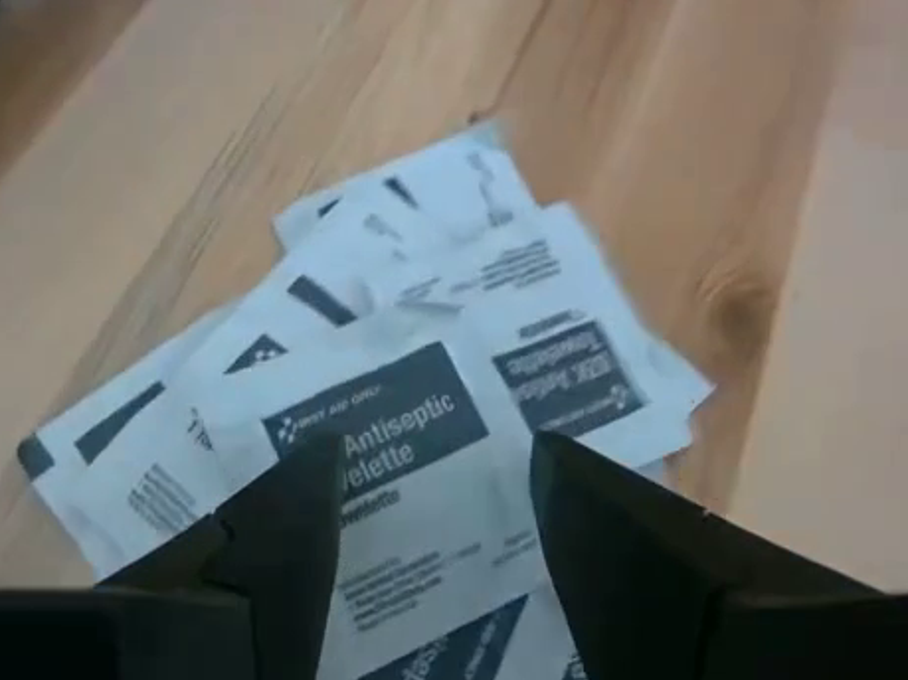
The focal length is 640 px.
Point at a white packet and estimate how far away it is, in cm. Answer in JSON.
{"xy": [525, 279], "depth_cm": 14.0}
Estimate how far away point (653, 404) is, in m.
0.130
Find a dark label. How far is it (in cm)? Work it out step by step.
Location: (568, 384)
Endpoints: (520, 406), (616, 358)
Size in the image = sqrt((616 - 520)^2 + (406 - 358)^2) = 107 px
Actual size ≈ 2.3 cm
Depth = focal length * actual size / size in the image = 640 * 2.3 / 107 = 13.8 cm
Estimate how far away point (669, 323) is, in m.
0.138
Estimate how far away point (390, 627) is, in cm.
11.4
